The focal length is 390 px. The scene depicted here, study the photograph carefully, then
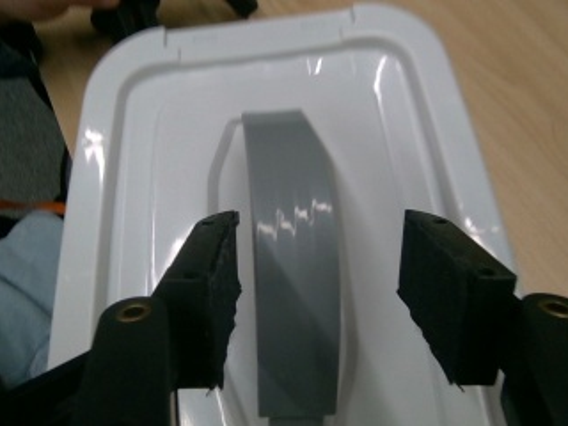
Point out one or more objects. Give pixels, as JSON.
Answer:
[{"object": "grey handle", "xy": [293, 258]}]

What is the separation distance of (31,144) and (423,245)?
50.11 inches

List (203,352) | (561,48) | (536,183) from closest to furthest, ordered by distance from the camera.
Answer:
(203,352), (536,183), (561,48)

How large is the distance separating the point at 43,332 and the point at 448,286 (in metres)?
0.319

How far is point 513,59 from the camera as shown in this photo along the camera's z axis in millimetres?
323

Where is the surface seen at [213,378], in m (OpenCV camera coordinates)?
(-0.013, 0.032, 0.074)

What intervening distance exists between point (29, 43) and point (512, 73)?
0.420 m

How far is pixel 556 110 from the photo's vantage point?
0.303 m

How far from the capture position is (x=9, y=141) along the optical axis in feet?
3.624

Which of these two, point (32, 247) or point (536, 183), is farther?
point (32, 247)

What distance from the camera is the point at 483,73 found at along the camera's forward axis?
32.0cm

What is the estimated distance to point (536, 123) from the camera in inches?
11.83

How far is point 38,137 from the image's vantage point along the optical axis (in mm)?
1103

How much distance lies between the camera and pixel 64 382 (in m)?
0.063

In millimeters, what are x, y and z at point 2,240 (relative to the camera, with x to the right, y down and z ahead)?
(-266, 26, 364)

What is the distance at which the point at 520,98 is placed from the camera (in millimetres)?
309

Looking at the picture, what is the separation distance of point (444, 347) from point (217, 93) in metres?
0.177

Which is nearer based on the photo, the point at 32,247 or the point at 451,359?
the point at 451,359
